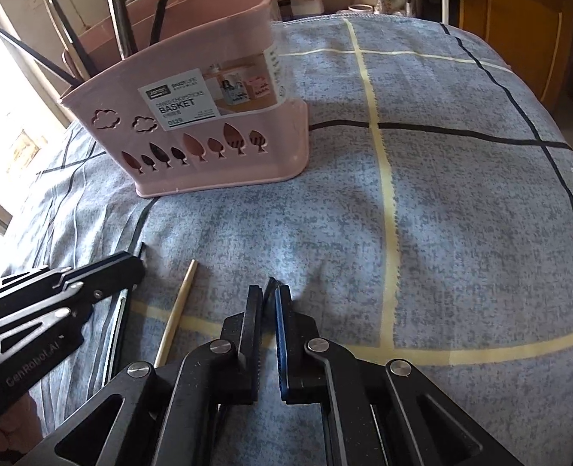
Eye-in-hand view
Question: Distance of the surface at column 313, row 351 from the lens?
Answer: roughly 3.1in

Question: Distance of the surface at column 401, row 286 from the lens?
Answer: roughly 4.7in

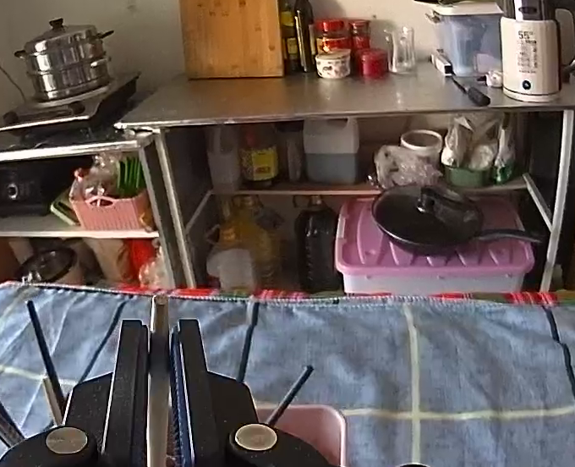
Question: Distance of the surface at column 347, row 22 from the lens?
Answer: roughly 56.5in

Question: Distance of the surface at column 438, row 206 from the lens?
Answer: roughly 52.4in

